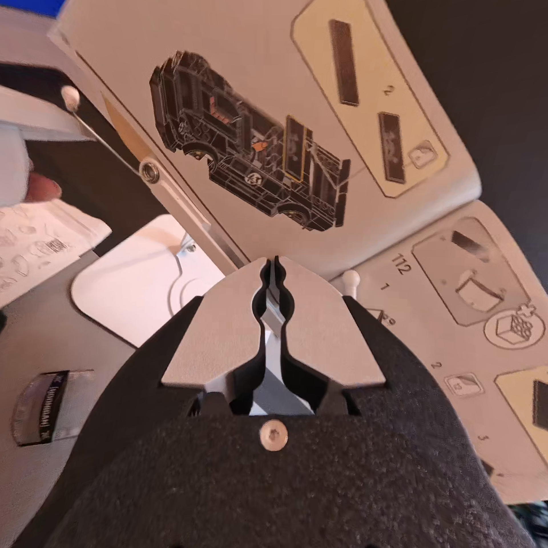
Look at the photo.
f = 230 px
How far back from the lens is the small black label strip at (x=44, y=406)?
About 6.7 inches from the camera.
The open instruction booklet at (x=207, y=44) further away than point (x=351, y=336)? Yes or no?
Yes.
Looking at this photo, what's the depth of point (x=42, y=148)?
Looks like 9.6 inches.
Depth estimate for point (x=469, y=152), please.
The depth is 4.3 inches.
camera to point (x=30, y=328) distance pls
The camera is 7.4 inches from point (x=30, y=328).
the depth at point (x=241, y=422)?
2.0 inches, roughly.
